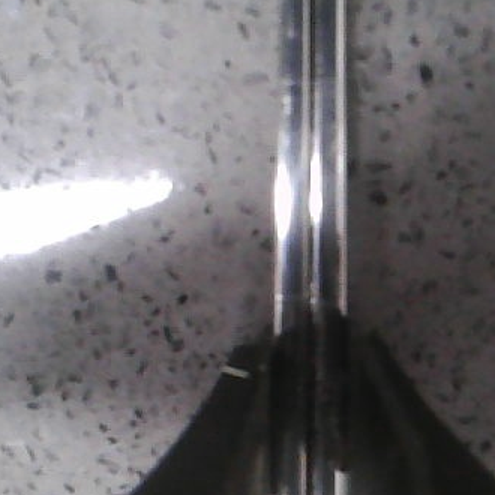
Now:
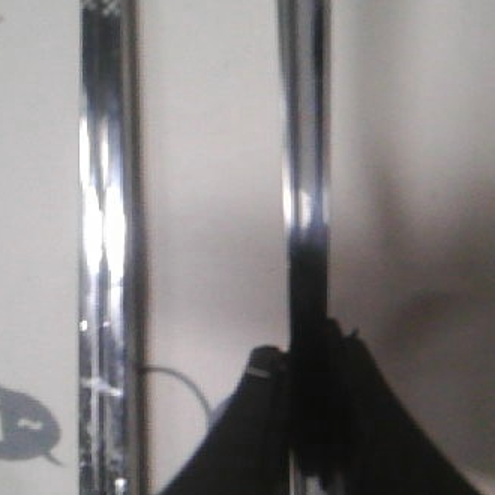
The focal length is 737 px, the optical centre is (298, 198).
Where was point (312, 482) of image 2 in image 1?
moved
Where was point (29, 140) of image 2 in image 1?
out of view
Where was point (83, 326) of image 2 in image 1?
out of view
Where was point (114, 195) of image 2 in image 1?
out of view
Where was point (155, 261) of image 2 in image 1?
out of view
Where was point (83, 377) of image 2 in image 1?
out of view
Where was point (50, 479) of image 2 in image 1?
out of view
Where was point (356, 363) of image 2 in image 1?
on the gripper
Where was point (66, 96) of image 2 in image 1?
out of view
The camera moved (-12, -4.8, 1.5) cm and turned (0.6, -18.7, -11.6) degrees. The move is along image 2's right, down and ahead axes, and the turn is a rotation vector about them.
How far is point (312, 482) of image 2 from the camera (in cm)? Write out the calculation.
Same point in image 1: it moved, so can't triangulate
Depth by eye ≈ 11.1 cm
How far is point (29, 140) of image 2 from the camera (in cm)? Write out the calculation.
Same point in image 1: out of view, so can't triangulate
Depth by eye ≈ 14.8 cm
